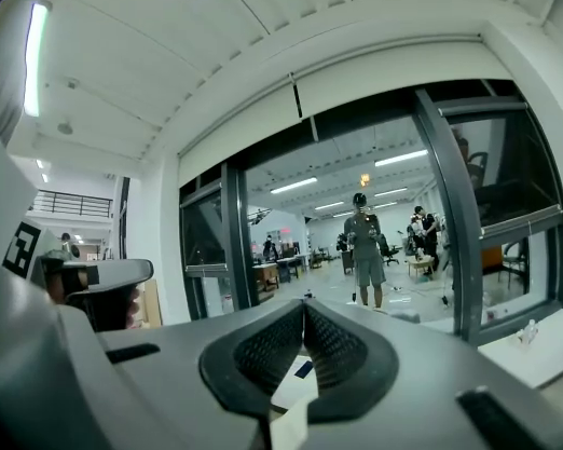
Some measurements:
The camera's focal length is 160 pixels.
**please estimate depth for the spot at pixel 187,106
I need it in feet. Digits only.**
4.7

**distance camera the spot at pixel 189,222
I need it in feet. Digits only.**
6.2

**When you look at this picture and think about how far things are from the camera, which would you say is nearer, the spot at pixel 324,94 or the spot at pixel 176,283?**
spot at pixel 324,94

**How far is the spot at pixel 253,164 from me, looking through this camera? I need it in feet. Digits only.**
5.1

